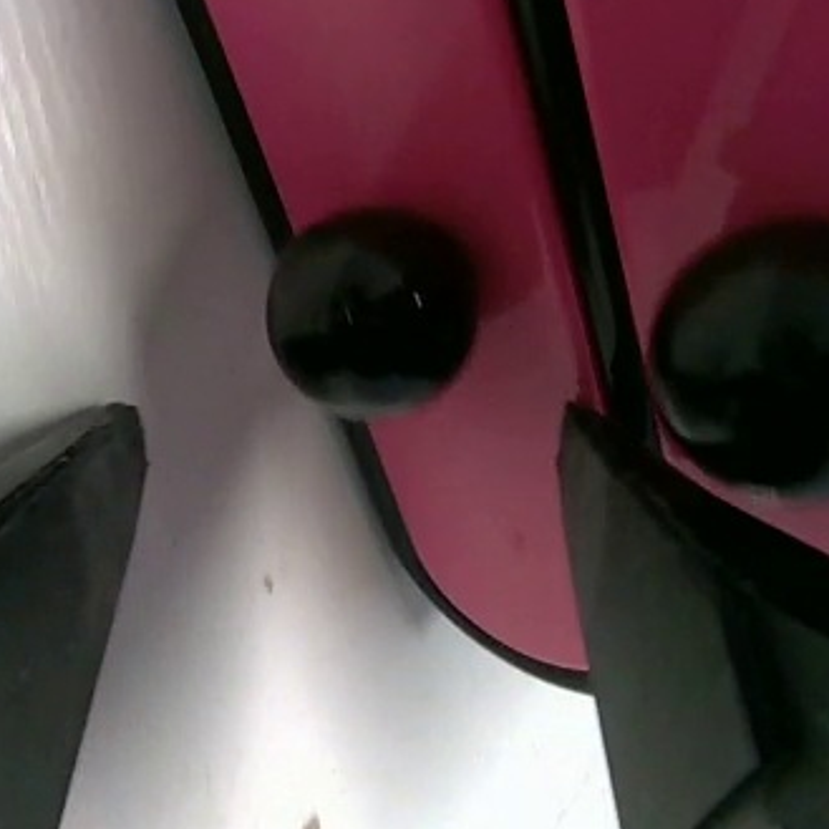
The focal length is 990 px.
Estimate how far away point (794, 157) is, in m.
0.096
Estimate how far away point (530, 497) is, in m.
0.153
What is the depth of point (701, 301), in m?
0.100
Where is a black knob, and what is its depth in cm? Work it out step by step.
Location: (805, 341)
Endpoints: (802, 222), (802, 495)
Span in the image = 495 - 222 = 273 px
True span ≈ 2.7 cm
Depth = focal length · true span / span in the image = 990 · 2.7 / 273 = 9.8 cm
